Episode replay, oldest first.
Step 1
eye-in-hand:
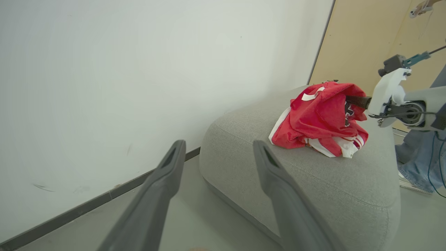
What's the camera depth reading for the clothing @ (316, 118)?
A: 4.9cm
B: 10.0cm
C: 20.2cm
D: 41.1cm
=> D: 41.1cm
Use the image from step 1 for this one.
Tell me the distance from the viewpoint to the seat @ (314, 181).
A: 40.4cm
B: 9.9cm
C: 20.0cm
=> A: 40.4cm
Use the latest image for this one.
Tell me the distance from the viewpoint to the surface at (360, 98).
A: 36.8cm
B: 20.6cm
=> A: 36.8cm
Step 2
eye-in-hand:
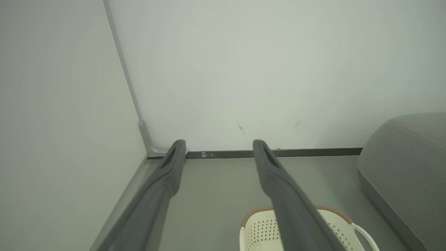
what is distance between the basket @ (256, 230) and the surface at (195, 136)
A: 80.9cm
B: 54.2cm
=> B: 54.2cm
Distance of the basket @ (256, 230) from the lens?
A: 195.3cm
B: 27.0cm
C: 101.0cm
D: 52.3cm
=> D: 52.3cm
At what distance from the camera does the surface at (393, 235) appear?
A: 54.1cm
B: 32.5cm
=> A: 54.1cm
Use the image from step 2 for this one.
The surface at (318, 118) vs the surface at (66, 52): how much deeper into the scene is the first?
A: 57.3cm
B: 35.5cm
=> B: 35.5cm
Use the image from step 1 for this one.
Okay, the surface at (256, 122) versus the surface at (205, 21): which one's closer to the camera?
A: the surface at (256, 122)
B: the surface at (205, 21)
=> A: the surface at (256, 122)
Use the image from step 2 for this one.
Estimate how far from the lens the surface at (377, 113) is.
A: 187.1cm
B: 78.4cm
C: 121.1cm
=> B: 78.4cm
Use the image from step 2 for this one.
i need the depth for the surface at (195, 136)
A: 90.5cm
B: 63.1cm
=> A: 90.5cm
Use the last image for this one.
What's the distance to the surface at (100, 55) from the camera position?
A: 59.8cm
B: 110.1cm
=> A: 59.8cm
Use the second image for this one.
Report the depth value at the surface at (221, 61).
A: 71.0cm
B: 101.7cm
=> A: 71.0cm
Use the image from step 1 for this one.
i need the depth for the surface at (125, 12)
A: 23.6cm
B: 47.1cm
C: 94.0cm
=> B: 47.1cm
